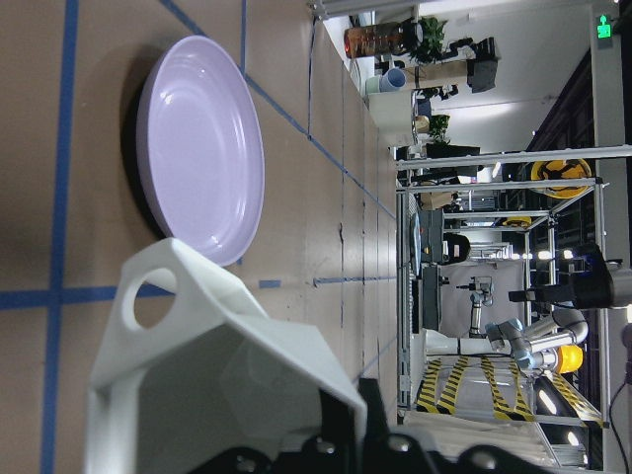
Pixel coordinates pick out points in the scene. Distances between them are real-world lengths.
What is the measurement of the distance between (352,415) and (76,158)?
0.247 m

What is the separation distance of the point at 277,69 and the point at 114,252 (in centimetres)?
39.6

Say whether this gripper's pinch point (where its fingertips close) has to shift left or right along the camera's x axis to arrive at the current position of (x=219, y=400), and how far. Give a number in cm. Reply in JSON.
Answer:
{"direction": "left", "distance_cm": 5.7}

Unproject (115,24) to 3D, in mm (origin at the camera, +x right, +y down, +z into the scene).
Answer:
(-144, -149, 319)

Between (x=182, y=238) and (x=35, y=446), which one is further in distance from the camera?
(x=182, y=238)

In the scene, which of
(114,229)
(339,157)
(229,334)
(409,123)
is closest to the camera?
(229,334)

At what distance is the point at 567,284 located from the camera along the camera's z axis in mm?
865

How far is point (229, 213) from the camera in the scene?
0.464 metres

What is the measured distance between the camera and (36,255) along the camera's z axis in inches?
10.18

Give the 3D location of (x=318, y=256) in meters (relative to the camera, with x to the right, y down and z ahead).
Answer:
(-0.003, 0.035, 0.796)

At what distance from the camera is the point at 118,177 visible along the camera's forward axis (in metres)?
0.323

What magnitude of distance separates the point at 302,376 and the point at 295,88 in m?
0.604

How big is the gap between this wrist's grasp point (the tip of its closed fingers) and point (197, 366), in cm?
6.7

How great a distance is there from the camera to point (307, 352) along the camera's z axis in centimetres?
16.4

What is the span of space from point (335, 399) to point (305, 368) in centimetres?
1.4

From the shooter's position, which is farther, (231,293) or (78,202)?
(78,202)

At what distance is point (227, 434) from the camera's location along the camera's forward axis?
0.682 feet

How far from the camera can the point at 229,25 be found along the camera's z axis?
48.4cm

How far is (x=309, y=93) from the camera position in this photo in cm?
75.6

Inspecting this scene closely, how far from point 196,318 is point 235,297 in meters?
0.035

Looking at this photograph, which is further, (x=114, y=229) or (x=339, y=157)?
(x=339, y=157)

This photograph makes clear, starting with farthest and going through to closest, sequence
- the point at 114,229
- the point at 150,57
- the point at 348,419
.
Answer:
the point at 150,57 > the point at 114,229 > the point at 348,419

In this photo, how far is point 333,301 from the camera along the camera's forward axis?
0.889 meters

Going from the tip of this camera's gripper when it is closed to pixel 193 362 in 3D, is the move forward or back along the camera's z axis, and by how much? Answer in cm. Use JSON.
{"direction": "forward", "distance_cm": 2.1}

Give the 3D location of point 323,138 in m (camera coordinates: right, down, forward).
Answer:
(0.006, -0.178, 0.834)

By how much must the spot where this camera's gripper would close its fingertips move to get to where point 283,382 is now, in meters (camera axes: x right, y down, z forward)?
(-0.027, 0.002, 0.027)

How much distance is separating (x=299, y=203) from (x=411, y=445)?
60.3cm
